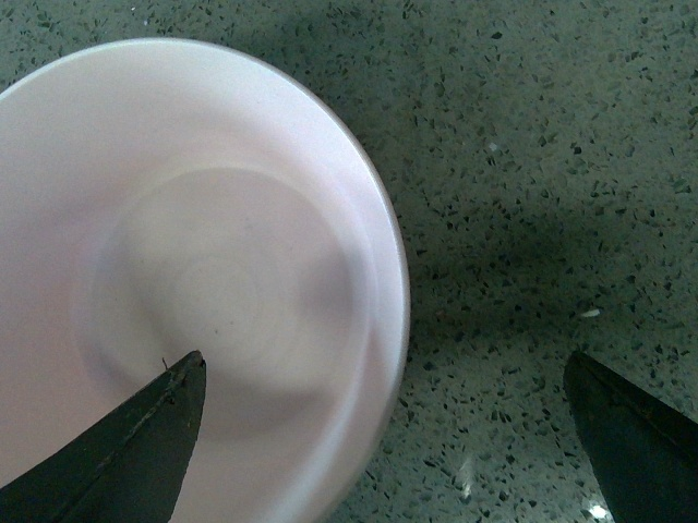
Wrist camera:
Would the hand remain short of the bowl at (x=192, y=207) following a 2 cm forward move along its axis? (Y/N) Y.
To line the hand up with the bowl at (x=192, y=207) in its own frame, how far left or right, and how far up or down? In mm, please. Move 55 mm to the left and 21 mm up.
